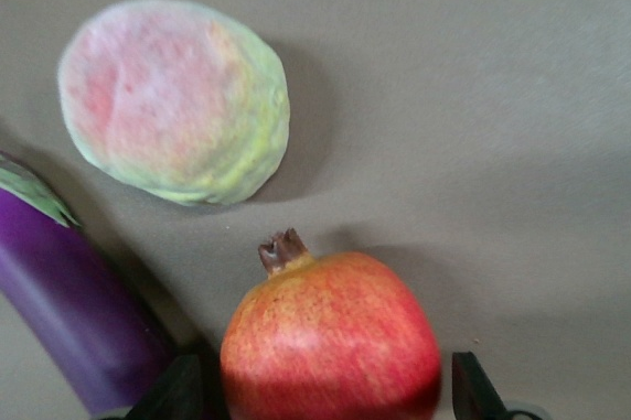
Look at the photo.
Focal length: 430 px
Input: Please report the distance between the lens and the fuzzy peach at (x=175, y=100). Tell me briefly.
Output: I'd estimate 0.126m.
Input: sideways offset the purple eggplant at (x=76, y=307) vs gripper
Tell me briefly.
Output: I'd say 0.093m left.
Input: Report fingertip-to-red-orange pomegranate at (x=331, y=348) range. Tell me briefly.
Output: That's about 0.046m.
